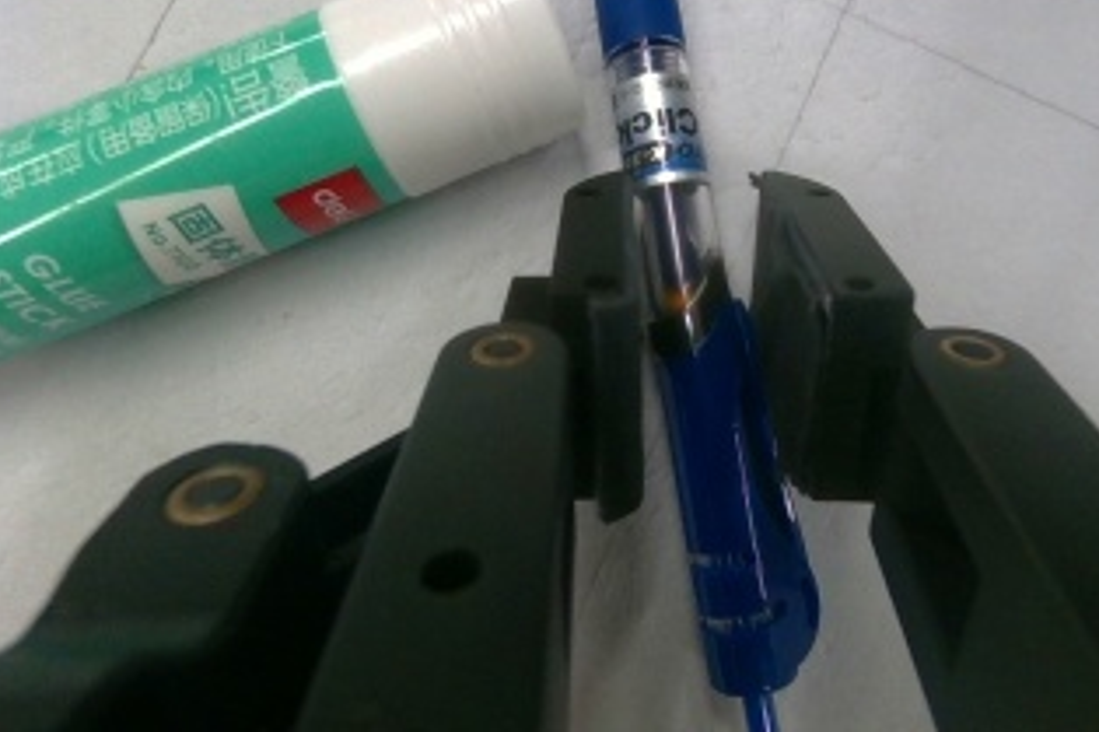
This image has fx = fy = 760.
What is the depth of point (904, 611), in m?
0.074
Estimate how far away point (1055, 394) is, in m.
0.069
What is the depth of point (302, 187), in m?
0.089
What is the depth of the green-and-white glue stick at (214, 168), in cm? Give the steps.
Actual span ~ 2.3 cm
Opposite edges: (174, 69), (251, 261)
Span in the image = sqrt((251 - 174)**2 + (261 - 69)**2) = 207 px
Distance = focal length * actual span / span in the image = 760 * 2.3 / 207 = 8.4 cm
